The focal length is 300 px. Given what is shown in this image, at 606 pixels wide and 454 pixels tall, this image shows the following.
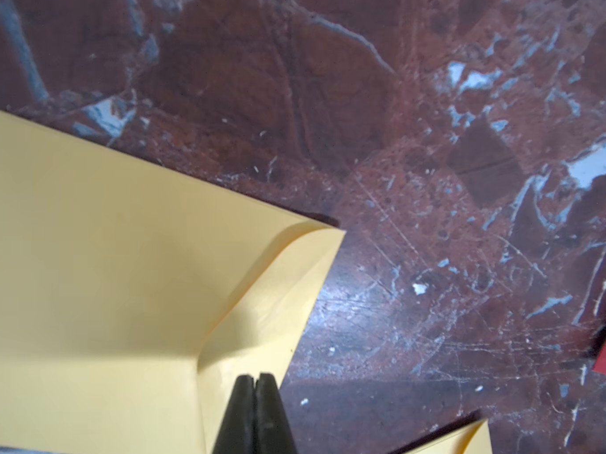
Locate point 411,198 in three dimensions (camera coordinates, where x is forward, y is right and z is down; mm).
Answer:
(114, 38, -10)

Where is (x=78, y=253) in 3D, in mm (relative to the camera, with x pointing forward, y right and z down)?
(84, -71, 8)

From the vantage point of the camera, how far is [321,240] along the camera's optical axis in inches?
4.23

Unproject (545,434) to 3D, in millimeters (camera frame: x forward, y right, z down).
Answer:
(180, 124, 101)

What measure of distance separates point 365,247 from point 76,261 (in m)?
0.098

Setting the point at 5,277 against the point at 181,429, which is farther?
the point at 181,429

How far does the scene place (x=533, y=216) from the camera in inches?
5.21

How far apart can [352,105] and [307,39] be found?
0.076 ft

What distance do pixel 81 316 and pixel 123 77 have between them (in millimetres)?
73

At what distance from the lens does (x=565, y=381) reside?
17.0cm

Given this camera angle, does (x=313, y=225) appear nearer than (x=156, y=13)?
No

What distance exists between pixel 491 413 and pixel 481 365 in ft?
0.103

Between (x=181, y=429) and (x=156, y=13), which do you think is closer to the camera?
(x=156, y=13)

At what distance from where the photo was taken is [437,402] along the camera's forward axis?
5.92 inches

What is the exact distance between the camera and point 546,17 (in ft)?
0.356

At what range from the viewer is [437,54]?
10.1cm

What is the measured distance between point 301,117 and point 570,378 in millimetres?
182

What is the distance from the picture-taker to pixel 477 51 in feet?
0.344

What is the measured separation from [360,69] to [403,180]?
1.51 inches

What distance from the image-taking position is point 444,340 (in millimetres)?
140

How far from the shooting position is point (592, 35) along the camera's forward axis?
11.6cm
